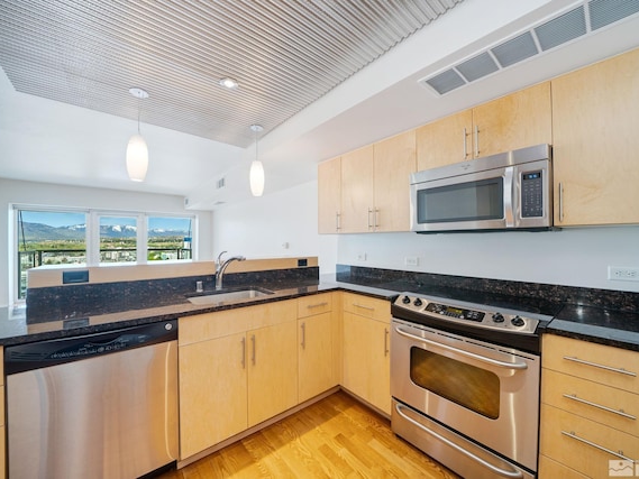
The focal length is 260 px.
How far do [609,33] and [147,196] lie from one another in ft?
24.8

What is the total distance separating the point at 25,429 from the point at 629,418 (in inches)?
99.3

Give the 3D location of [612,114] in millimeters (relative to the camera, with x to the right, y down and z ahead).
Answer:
(1437, -612, 1308)

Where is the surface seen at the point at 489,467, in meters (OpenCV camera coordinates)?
(0.89, 1.19, 1.39)

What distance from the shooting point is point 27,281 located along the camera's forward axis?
4.92 ft

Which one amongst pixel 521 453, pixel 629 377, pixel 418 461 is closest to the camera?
pixel 629 377

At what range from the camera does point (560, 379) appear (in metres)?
1.22

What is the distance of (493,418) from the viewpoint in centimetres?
140

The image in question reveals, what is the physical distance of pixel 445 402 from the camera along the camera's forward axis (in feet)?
5.19

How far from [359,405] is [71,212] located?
6.88m

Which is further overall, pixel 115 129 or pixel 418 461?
pixel 115 129

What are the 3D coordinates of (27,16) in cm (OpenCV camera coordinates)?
(-139, -107, 126)

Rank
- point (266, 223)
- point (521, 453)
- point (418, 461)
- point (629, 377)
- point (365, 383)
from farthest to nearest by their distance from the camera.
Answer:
point (266, 223) > point (365, 383) > point (418, 461) > point (521, 453) > point (629, 377)

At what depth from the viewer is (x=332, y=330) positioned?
2257 mm

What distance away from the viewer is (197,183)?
5.23 metres

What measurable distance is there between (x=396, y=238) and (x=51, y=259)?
22.6 ft

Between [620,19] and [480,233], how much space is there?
1.29 meters

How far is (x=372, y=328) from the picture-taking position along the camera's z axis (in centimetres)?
205

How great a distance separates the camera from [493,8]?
117 centimetres

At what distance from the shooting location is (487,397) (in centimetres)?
144

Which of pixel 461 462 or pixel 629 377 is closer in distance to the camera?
pixel 629 377

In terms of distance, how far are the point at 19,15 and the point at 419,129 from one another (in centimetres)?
235
